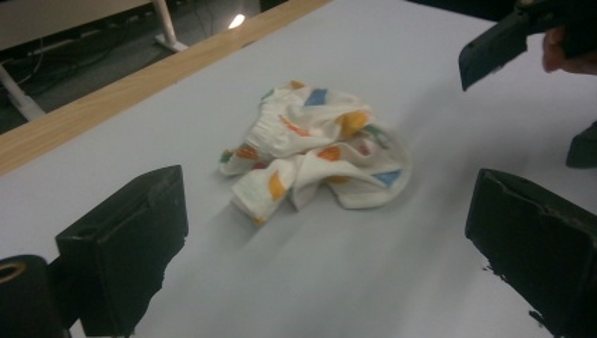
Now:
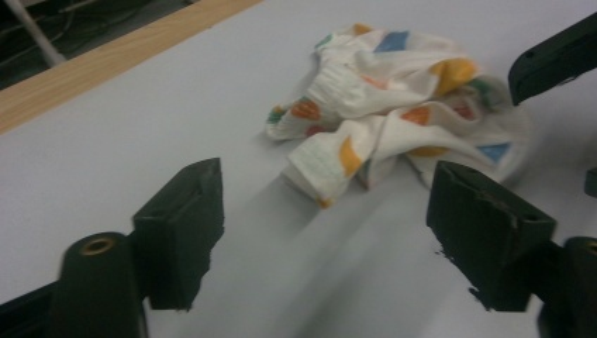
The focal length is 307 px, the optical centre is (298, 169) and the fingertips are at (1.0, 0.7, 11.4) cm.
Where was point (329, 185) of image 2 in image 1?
[260, 207]
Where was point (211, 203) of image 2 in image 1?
[166, 216]
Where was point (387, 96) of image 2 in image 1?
[305, 140]
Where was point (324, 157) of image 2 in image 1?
[256, 187]
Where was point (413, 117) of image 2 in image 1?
[327, 154]
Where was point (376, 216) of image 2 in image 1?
[302, 230]
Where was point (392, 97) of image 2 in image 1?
[308, 141]
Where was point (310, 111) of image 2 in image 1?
[250, 153]
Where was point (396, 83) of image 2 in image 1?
[315, 129]
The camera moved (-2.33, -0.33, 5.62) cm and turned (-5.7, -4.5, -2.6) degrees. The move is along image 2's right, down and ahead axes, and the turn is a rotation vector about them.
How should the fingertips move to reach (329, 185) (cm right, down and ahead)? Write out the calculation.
Match in image 1: (260, 207)
Lens distortion: small
Without the rotation = (260, 207) rotated by (5.7, 4.5, 2.6) degrees = (284, 175)
Parallax in x = 284 - 329 = -45 px
Pixels from centre = 284 - 298 = -14 px
Depth = (focal length × move right - pixels from centre × move ahead) / parallax = (307 × (-2.33) - (-14) × 5.62) / (-45) = (-715.31 - (-78.68)) / (-45) = -636.63 / (-45) = 14.1 cm
Right of the camera = (x - centre x) × depth / focal length = (329 - 298) × 14.1 / 307 = 1.4 cm
Down from the camera = (y - centre y) × depth / focal length = (185 - 169) × 14.1 / 307 = 0.7 cm
Offset = (right, down, depth) - fingertips = (1.4, 0.7, 14.1) - (1.0, 0.7, 11.4) = (0.4, 0.0, 2.7) cm
Is that point where the fingertips would close? no
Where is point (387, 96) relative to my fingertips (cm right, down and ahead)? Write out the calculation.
Match in image 1: (305, 140)
Lens distortion: small
Without the rotation = (305, 140) rotated by (5.7, 4.5, 2.6) degrees = (332, 109)
Parallax in x = 332 - 387 = -55 px
Pixels from centre = 332 - 298 = 34 px
Depth = (focal length × move right - pixels from centre × move ahead) / parallax = (307 × (-2.33) - 34 × 5.62) / (-55) = (-715.31 - 191.08) / (-55) = -906.39 / (-55) = 16.5 cm
Right of the camera = (x - centre x) × depth / focal length = (387 - 298) × 16.5 / 307 = 4.8 cm
Down from the camera = (y - centre y) × depth / focal length = (96 - 169) × 16.5 / 307 = -3.9 cm
Offset = (right, down, depth) - fingertips = (4.8, -3.9, 16.5) - (1.0, 0.7, 11.4) = (3.8, -4.6, 5.1) cm
Is that point where the fingertips would close? no
